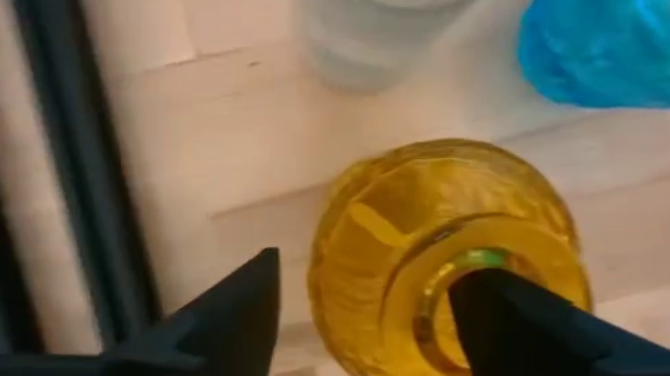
How far into the scene is the point at column 326, row 365, counting from the camera? Roughly is fine.
Estimated at 20cm.
Please determine how far apart the amber vase at column 449, row 273 and the point at column 92, row 317 are. Roughly is fine.
Looks like 17cm.
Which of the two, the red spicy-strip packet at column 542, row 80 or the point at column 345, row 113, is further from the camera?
This photo doesn't show any red spicy-strip packet.
